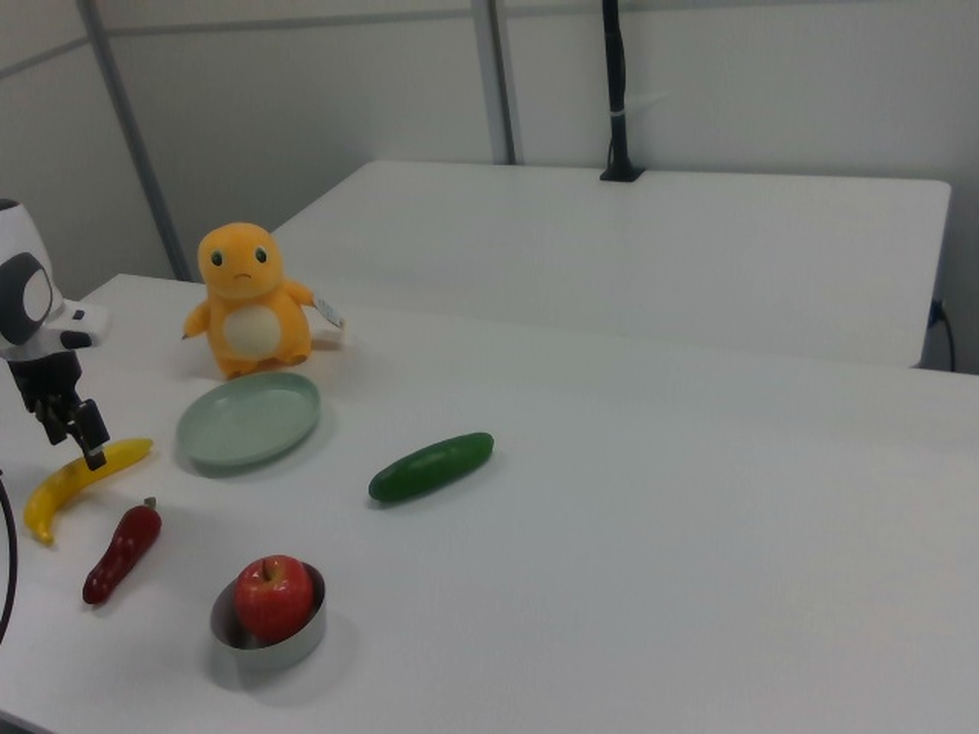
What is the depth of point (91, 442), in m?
1.131
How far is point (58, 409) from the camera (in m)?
1.140
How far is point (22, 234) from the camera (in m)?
1.017
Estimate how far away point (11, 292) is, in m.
0.957
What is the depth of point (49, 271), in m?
1.068
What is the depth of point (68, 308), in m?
1.103
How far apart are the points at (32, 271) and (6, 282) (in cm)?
4.1
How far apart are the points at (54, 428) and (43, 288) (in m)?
0.278
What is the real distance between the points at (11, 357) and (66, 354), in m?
0.060
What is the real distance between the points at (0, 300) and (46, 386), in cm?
18.5
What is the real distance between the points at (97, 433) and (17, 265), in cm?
25.9
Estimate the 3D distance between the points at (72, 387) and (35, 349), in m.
0.074
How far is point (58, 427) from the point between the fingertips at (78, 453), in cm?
4.9
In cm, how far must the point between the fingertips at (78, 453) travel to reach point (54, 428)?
4.9
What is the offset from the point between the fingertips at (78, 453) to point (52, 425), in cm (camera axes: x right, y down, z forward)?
-3.7, -3.5, 0.7
